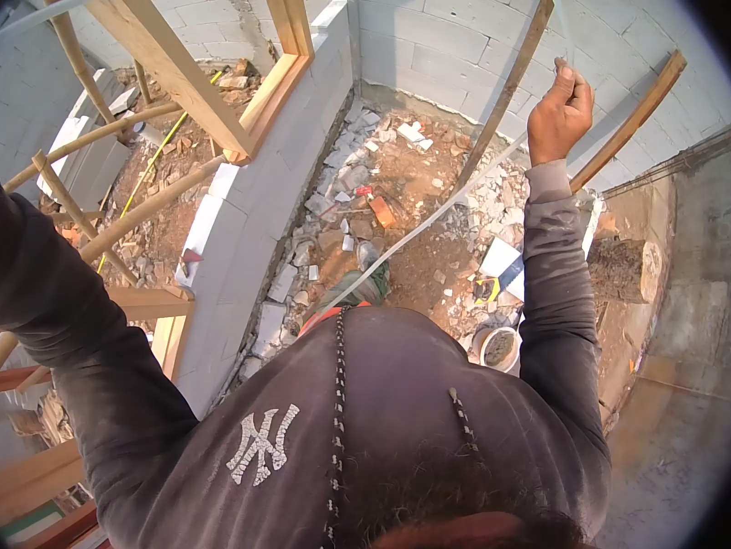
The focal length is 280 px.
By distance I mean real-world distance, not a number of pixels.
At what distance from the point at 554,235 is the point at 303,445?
358 mm

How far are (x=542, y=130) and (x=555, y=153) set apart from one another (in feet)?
0.105

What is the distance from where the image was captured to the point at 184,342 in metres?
0.720

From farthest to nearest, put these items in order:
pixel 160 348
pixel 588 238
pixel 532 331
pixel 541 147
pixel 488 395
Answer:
pixel 588 238 → pixel 160 348 → pixel 532 331 → pixel 541 147 → pixel 488 395

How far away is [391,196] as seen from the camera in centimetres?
150.4

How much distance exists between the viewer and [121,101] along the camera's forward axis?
4.605 feet

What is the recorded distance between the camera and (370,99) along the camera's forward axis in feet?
5.119

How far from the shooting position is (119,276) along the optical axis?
57.05 inches

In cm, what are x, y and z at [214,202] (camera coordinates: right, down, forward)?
(-43.9, -21.4, 72.5)

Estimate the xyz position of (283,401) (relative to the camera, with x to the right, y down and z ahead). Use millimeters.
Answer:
(-68, 108, 215)

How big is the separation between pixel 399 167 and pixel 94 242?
150.6cm

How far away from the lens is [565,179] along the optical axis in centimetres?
27.9

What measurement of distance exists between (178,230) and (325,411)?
1645 millimetres

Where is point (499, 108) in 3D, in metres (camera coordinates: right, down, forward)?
(0.470, -0.561, 0.762)

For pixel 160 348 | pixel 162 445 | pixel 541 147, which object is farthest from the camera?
pixel 160 348

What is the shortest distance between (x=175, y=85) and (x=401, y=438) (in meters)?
0.681

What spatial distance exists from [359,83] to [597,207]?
5.754 ft

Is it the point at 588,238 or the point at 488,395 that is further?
the point at 588,238

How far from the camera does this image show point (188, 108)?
1.587 ft

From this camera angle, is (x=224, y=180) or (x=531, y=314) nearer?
(x=531, y=314)

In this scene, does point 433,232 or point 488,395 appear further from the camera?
point 433,232

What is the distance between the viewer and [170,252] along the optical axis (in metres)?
1.377

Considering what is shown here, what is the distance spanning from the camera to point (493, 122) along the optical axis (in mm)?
824
